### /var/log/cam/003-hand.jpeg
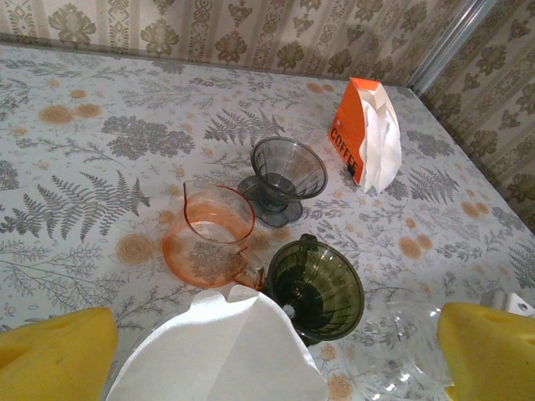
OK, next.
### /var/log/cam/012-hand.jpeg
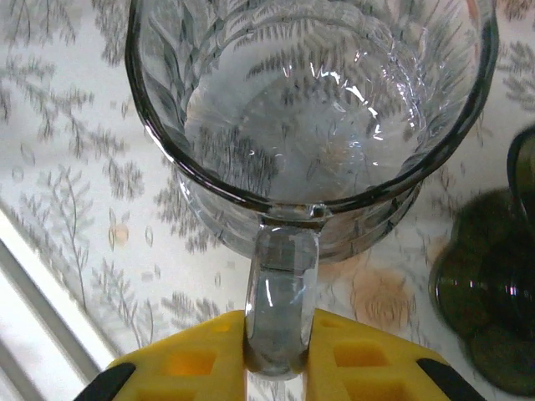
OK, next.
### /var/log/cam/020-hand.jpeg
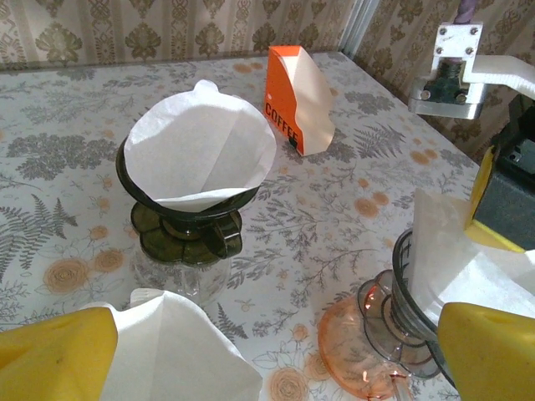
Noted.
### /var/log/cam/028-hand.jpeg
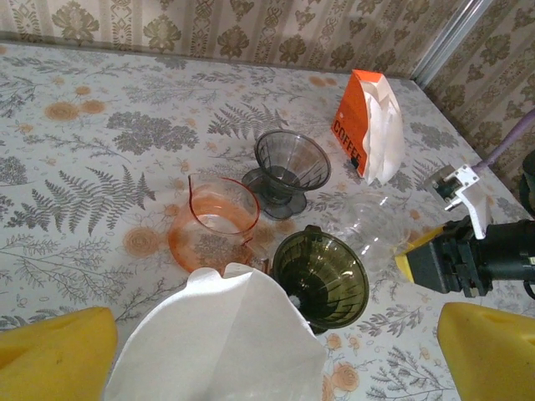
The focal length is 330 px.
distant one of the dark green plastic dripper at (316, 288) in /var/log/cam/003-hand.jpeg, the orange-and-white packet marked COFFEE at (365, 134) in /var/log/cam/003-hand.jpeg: The orange-and-white packet marked COFFEE.
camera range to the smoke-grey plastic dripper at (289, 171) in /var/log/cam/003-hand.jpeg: 46.7 centimetres.
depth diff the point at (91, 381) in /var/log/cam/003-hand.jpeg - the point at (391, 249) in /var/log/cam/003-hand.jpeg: -42.4 centimetres.
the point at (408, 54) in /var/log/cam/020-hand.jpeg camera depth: 80.4 centimetres.
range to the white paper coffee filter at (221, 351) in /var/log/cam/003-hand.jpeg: 19.2 centimetres.
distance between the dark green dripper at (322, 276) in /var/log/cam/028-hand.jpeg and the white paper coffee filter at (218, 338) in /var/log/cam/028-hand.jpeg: 21.4 centimetres.
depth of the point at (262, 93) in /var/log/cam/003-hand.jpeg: 64.7 centimetres.
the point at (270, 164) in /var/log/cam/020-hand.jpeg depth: 23.0 centimetres.
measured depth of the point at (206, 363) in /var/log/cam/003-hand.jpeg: 19.2 centimetres.
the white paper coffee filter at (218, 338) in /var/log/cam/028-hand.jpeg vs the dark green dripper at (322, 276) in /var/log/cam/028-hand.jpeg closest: The white paper coffee filter.
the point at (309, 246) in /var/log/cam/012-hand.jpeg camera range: 7.2 centimetres.
